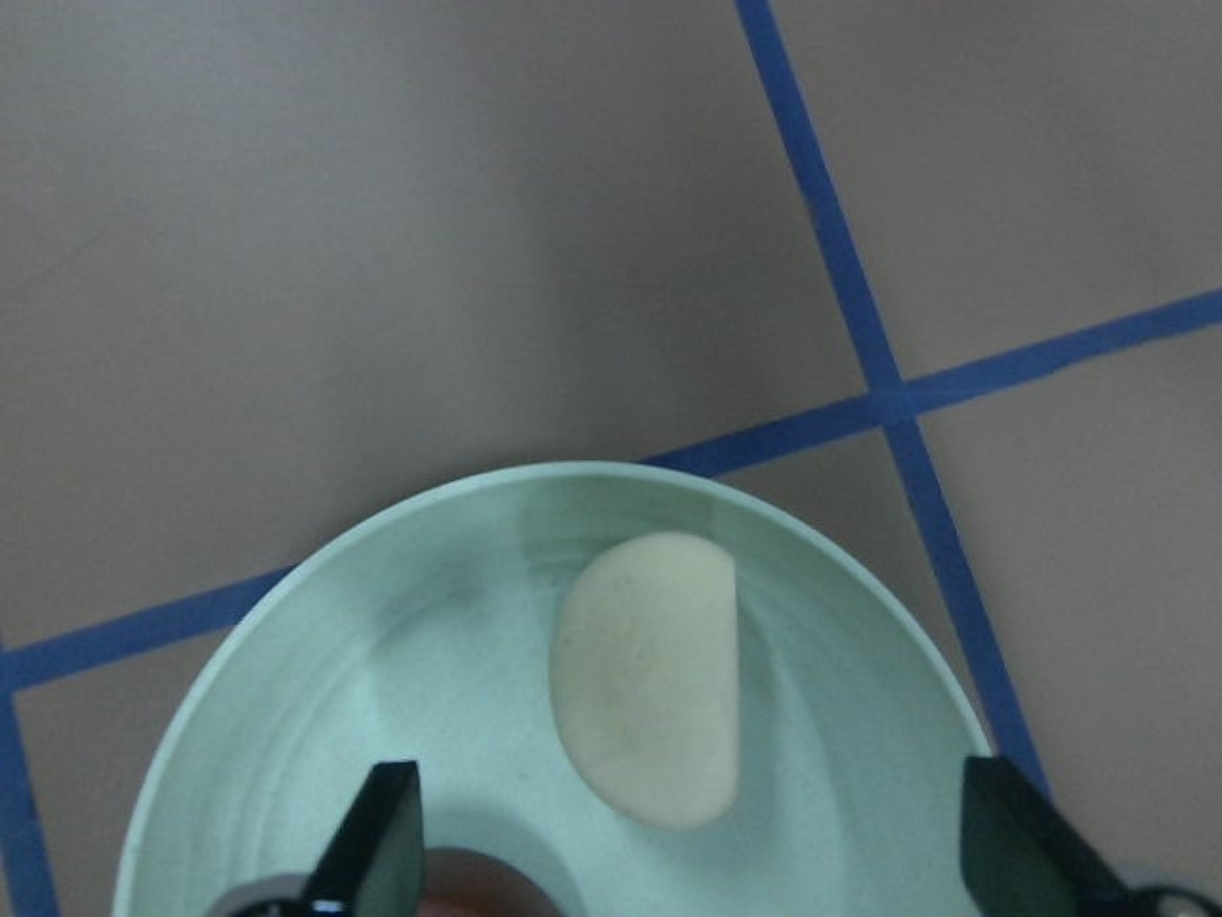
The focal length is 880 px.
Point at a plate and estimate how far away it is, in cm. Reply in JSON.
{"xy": [401, 644], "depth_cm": 21.6}
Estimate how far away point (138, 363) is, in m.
0.226
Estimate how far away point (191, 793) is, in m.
0.194
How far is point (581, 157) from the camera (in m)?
0.245
